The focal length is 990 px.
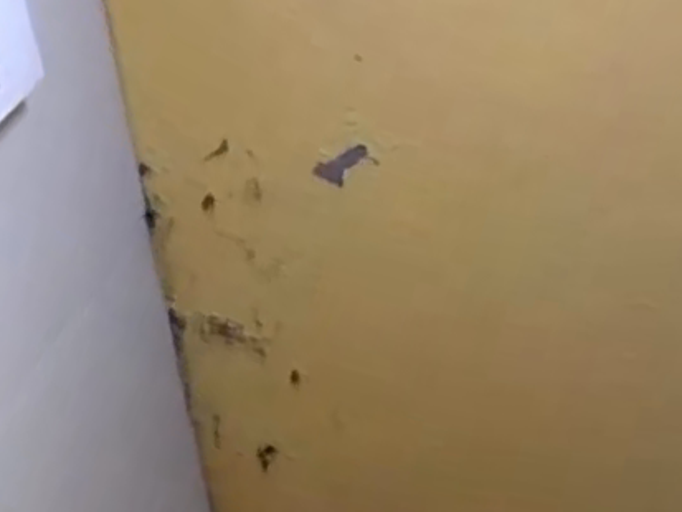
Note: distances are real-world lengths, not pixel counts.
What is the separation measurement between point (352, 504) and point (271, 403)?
6.54 inches

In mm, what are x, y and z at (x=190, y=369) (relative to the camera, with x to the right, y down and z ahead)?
(-157, 118, 1026)

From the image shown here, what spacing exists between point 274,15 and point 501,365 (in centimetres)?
37.7

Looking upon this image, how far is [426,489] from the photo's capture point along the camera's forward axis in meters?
1.063

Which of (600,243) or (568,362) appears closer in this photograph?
(600,243)

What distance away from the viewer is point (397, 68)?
0.737 meters

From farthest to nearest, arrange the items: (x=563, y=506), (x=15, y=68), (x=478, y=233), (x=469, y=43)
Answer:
(x=563, y=506)
(x=478, y=233)
(x=469, y=43)
(x=15, y=68)

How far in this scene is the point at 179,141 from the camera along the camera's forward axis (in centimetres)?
84.0

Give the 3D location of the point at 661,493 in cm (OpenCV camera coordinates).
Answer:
(28.8, 21.4, 89.7)

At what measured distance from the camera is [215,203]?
0.858m

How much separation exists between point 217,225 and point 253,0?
213 mm

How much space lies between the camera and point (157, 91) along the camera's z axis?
2.700 ft

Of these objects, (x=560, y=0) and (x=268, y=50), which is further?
(x=268, y=50)

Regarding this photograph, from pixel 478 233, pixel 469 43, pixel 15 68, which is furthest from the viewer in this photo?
pixel 478 233

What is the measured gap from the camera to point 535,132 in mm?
762

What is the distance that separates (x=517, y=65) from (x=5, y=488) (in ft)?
2.311

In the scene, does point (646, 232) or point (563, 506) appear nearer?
point (646, 232)

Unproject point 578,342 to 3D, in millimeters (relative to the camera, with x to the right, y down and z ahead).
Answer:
(199, 73, 835)

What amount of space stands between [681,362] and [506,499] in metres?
0.290

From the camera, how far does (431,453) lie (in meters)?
1.027

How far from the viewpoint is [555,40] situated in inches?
28.18

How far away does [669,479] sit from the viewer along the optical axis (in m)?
0.887

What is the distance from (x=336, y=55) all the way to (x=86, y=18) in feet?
0.696
